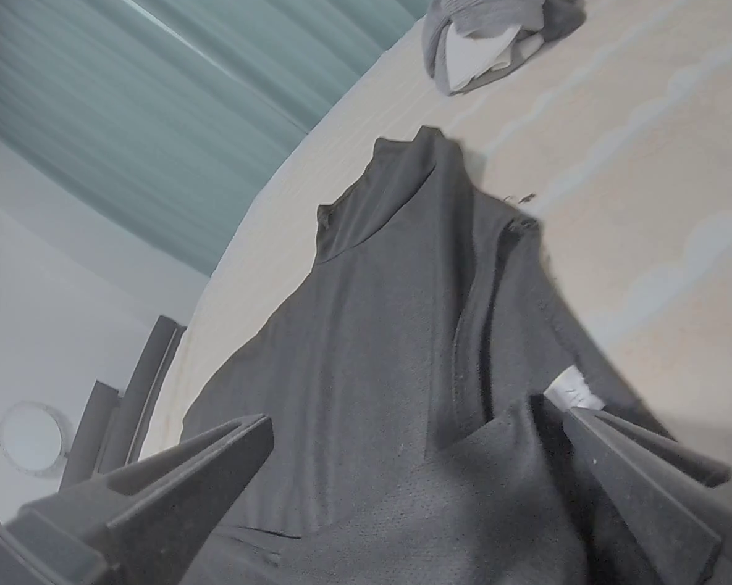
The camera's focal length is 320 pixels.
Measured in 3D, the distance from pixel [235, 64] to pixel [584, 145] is 69.5 inches.
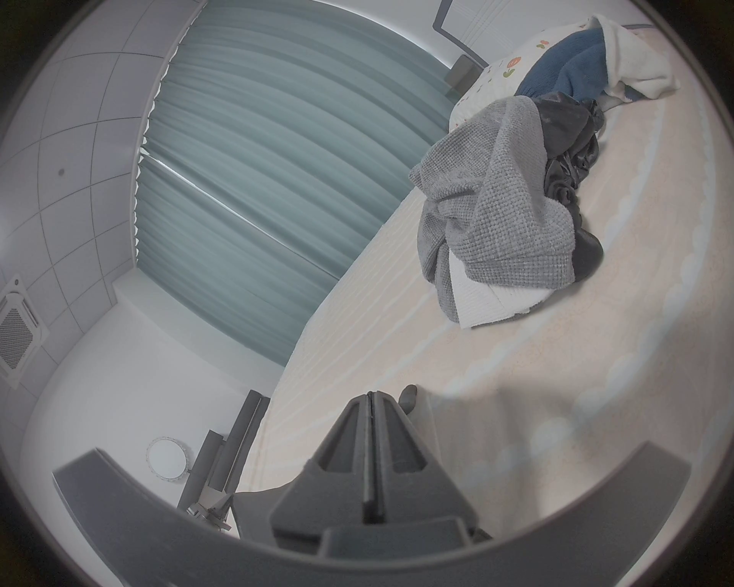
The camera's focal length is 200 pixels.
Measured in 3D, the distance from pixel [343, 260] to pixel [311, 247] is 10.7 inches.
